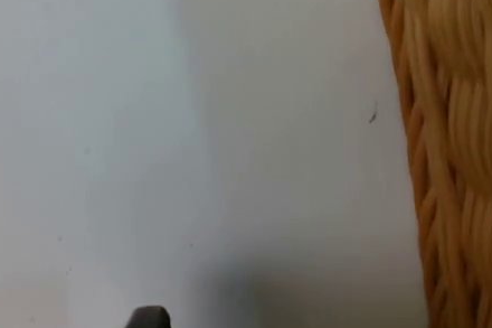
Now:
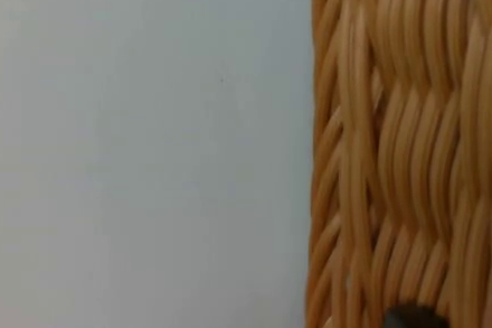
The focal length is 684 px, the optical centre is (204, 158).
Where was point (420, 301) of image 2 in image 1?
moved
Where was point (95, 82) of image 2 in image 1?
out of view
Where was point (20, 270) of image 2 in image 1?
out of view
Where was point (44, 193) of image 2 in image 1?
out of view
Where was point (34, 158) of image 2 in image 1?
out of view
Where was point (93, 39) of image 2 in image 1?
out of view
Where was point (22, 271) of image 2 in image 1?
out of view
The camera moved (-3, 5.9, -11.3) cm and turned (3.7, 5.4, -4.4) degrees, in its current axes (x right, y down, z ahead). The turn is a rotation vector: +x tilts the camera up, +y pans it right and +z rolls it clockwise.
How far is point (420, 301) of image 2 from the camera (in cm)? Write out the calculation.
Same point in image 1: it moved, so can't triangulate
Depth by eye ≈ 12.2 cm
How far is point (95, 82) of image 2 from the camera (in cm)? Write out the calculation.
Same point in image 1: out of view, so can't triangulate
Depth by eye ≈ 23.7 cm
